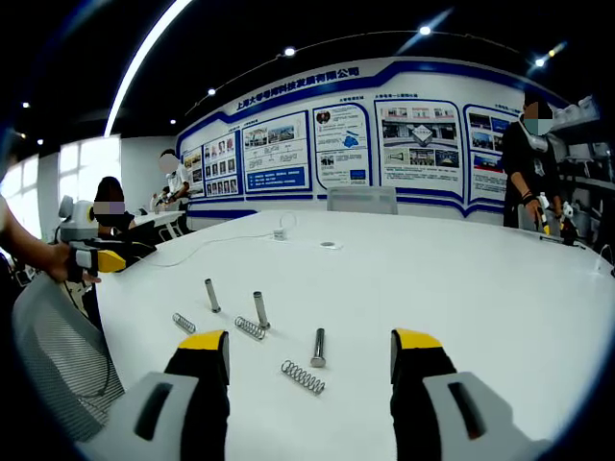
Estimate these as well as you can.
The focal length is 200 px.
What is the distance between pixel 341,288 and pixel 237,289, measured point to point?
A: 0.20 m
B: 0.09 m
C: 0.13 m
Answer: A
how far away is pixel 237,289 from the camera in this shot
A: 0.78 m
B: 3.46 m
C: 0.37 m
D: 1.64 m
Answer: C
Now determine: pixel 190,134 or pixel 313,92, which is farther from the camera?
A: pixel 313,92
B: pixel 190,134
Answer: B
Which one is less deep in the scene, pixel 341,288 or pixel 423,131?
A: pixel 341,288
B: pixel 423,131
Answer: A
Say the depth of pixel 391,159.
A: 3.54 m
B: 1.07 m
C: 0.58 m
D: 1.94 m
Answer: D
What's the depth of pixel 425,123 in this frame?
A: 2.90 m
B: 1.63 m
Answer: B
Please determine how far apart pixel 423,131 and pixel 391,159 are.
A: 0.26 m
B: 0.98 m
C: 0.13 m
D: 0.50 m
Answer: D
